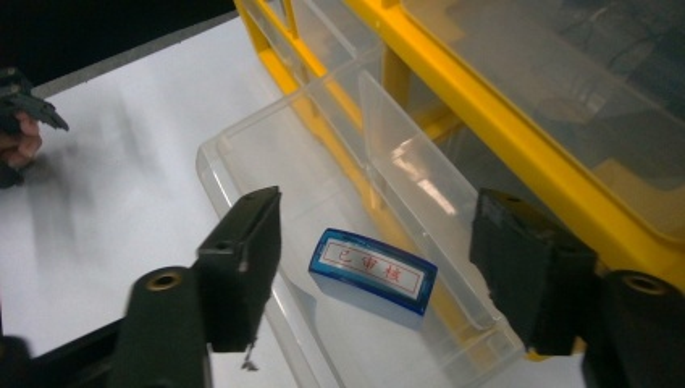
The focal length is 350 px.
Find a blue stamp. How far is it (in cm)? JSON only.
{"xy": [370, 274], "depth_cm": 12.7}
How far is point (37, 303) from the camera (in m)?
0.321
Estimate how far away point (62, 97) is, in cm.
43.5
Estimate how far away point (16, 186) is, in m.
0.380
